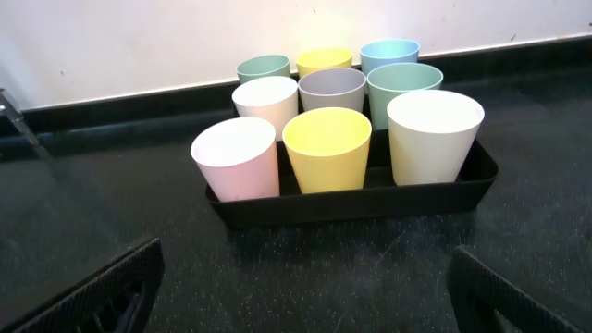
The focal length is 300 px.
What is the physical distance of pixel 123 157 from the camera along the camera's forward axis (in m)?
0.457

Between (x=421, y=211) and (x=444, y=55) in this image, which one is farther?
(x=444, y=55)

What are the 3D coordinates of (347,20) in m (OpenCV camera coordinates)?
(0.089, -0.231, 0.470)

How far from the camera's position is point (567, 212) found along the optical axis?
26.1 centimetres

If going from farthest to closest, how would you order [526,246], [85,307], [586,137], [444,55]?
[444,55]
[586,137]
[526,246]
[85,307]

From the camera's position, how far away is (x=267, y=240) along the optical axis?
289 mm

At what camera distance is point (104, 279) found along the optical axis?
0.073 metres

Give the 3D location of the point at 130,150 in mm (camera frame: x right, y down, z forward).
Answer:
(-253, -27, 472)

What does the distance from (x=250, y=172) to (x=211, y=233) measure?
0.088 metres

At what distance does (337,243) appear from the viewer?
274 millimetres

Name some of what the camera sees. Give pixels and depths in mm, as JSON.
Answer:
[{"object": "tray", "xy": [351, 200], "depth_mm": 273}]

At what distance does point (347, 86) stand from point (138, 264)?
0.346 metres

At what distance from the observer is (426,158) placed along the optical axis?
27.9 cm

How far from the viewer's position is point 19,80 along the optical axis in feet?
1.809

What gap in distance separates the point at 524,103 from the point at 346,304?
392mm

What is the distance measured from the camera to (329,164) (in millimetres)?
255

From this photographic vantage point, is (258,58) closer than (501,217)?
No

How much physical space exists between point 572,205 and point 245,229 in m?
0.301
